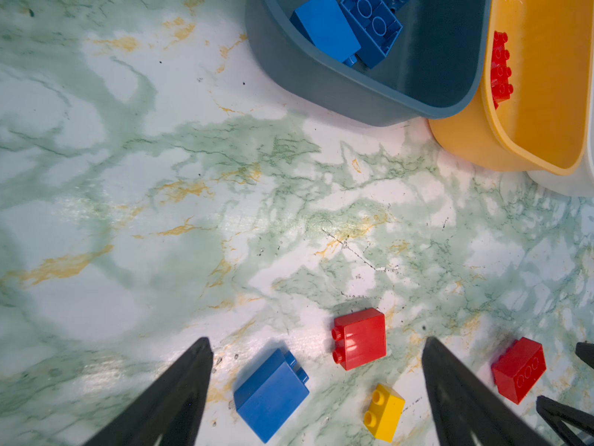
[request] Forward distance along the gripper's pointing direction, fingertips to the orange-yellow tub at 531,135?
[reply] around 21.7 cm
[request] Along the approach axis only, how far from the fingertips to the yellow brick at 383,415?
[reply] around 4.6 cm
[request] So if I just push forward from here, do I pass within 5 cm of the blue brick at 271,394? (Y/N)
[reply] N
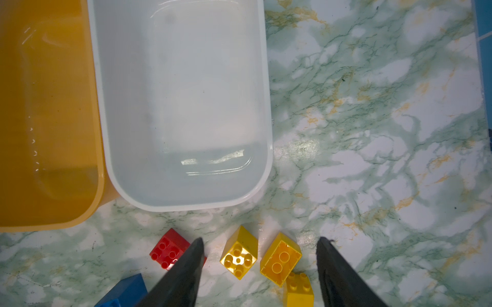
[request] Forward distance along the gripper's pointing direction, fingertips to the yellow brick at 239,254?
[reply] around 6.2 cm
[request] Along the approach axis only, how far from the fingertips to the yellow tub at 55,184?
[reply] around 12.8 cm
